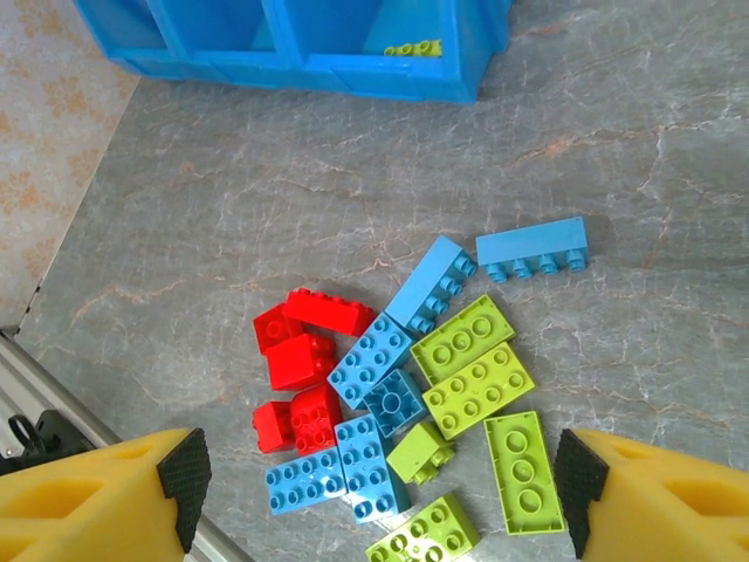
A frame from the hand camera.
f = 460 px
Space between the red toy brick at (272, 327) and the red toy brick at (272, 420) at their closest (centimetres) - 3.9 centimeters
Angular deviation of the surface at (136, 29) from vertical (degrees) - 1 deg
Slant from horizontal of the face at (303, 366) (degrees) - 2 deg
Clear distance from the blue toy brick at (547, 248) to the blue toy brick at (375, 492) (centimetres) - 11.9 centimeters
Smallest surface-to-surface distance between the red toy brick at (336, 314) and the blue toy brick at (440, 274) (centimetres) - 2.1 centimeters
